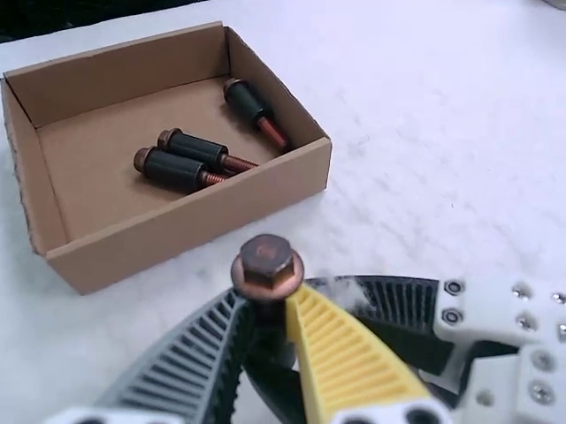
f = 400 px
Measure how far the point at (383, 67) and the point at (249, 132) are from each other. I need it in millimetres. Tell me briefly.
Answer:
The point at (383, 67) and the point at (249, 132) are 107 millimetres apart.
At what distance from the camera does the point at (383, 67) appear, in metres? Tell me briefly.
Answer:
The depth of the point at (383, 67) is 0.282 metres.
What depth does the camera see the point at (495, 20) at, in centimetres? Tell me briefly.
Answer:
In camera coordinates, the point at (495, 20) has a depth of 31.3 centimetres.
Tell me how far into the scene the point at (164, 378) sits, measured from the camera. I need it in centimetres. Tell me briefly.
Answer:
The point at (164, 378) lies at roughly 8.5 centimetres from the camera.
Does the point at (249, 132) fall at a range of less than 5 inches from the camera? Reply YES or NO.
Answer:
NO.
